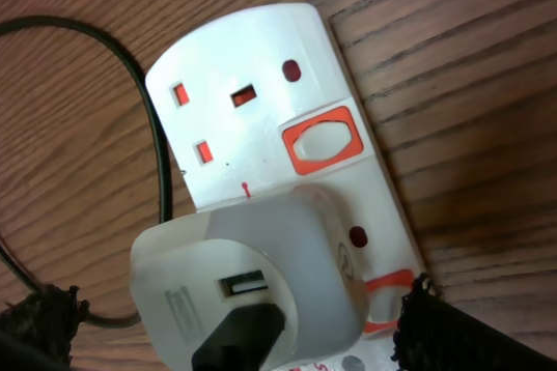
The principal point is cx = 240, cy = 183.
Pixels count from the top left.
[request] Estimate where the white rocker switch is relative to the camera in 3D, returning x, y, z in mm with axes x right, y down, z forward.
[reply] [25, -13, 103]
[request] In the camera's frame, with x right, y down, z forward, what is the (x, y, z) position of the charger in mm?
[reply] [18, 17, 78]
[request] Locate the white adapter in 3D relative to the camera. Output x, y, z in mm, where the axes are x right, y down, z forward.
[reply] [-4, 19, 84]
